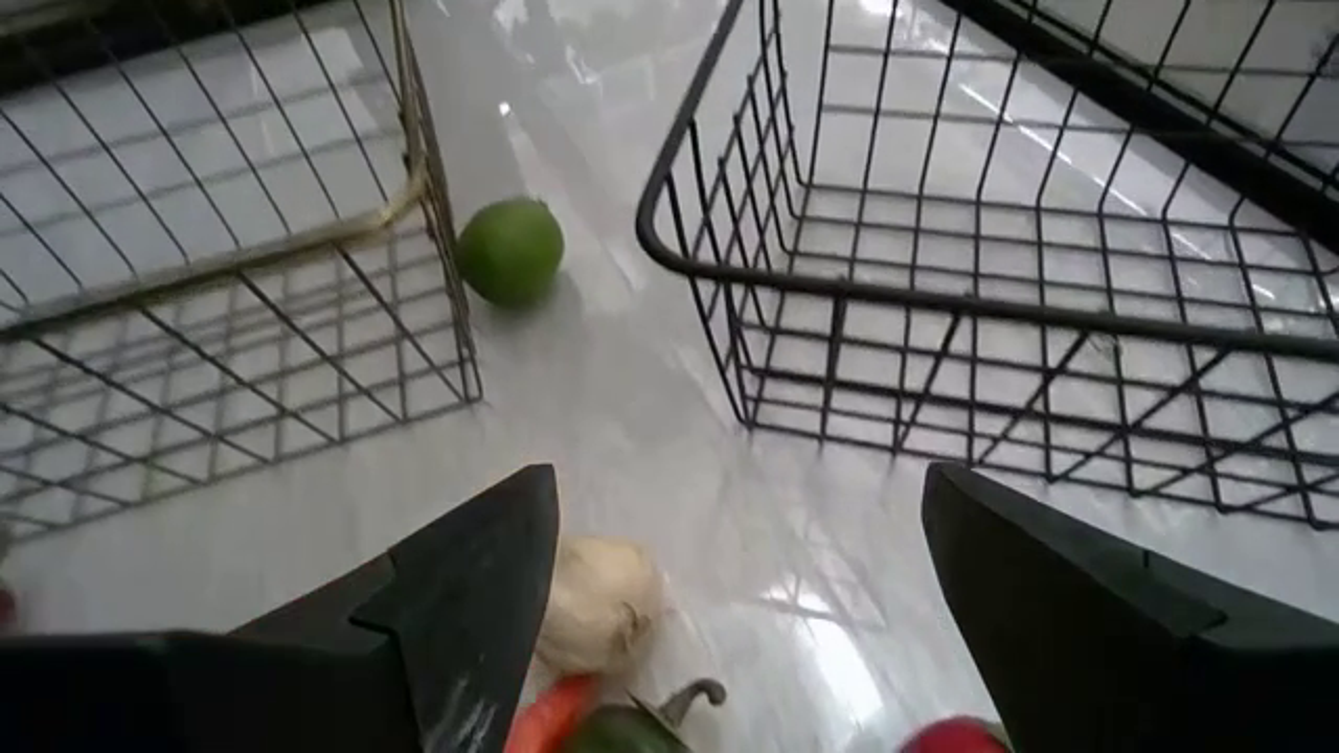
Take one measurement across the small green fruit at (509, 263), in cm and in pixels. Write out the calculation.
Real span ≈ 5.0 cm
Edge pixels: (509, 199), (509, 306)
Span in pixels = 306 − 199 = 107 px
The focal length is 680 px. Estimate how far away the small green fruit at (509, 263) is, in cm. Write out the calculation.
Depth = focal length × real span / span in pixels = 680 × 5.0 / 107 = 31.8 cm
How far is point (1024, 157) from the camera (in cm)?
37.7
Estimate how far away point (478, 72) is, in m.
0.49
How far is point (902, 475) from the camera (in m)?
0.27
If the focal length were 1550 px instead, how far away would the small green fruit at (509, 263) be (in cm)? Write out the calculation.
Depth = focal length × real span / span in pixels = 1550 × 5.0 / 107 = 72.4 cm
